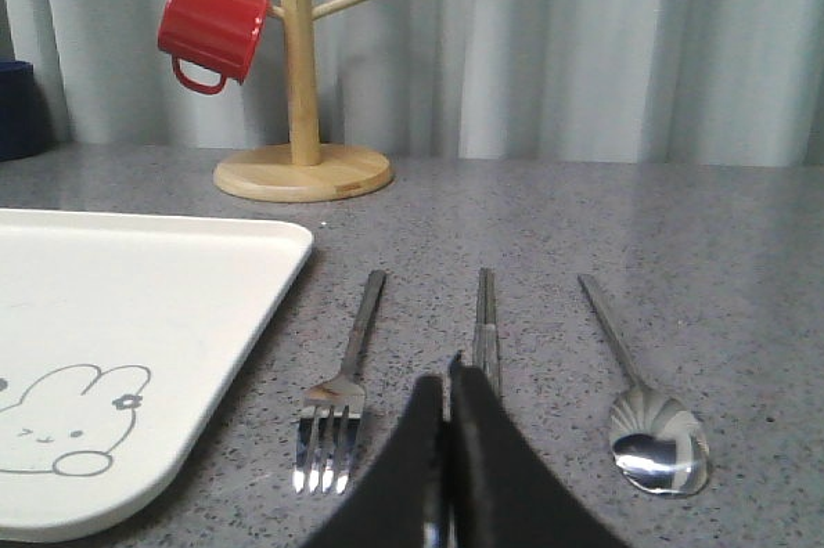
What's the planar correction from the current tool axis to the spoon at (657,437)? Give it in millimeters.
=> It's 80 mm right and 94 mm down in the gripper's frame.
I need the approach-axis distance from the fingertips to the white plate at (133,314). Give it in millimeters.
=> I'd say 218 mm.
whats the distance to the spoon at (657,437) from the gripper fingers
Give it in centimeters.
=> 17.4 cm from the fingertips.
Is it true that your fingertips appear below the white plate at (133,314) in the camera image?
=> Yes.
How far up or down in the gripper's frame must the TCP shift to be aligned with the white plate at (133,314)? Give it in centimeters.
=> Go 9.1 cm down.
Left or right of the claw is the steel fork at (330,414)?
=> Left, as far as I can tell.
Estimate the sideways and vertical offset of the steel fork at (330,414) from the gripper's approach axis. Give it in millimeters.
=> Shift 45 mm left and 82 mm down.
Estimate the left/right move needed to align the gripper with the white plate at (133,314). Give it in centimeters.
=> About 16.2 cm left.
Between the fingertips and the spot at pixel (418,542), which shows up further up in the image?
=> The fingertips are further up in the image.
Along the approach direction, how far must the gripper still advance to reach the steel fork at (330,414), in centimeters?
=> Roughly 11.9 cm.
